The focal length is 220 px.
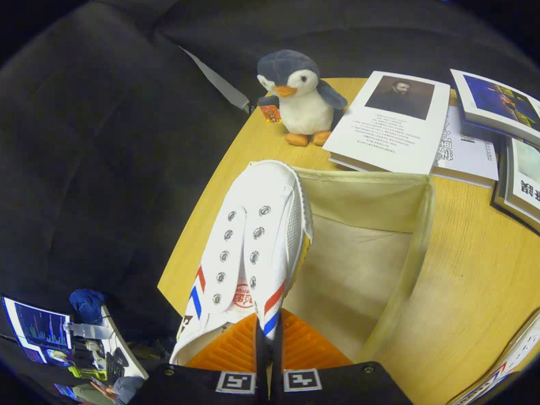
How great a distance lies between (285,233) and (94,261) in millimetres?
952

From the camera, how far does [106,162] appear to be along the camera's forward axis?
67.4cm

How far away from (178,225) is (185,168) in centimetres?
29.7

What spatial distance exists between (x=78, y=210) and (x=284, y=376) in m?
0.919

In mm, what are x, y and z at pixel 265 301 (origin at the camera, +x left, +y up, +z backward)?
(3, -62, -111)

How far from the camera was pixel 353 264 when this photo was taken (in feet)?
0.969

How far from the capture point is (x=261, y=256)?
12.6 cm

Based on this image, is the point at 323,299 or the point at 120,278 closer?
the point at 323,299

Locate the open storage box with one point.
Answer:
(419, 221)

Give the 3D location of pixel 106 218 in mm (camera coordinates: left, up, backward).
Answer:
(646, -52, -713)

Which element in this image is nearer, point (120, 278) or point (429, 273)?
point (429, 273)

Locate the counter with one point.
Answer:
(480, 276)

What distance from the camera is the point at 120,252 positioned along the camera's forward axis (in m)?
0.766

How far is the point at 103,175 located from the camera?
67.8 centimetres

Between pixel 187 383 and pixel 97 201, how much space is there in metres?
0.894

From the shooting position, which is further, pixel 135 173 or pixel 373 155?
pixel 135 173

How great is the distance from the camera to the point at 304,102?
344mm

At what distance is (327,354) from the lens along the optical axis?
3.00 inches

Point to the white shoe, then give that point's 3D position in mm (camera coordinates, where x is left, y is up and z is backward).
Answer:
(252, 256), at (11, -37, -130)

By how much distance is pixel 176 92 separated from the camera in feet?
2.593
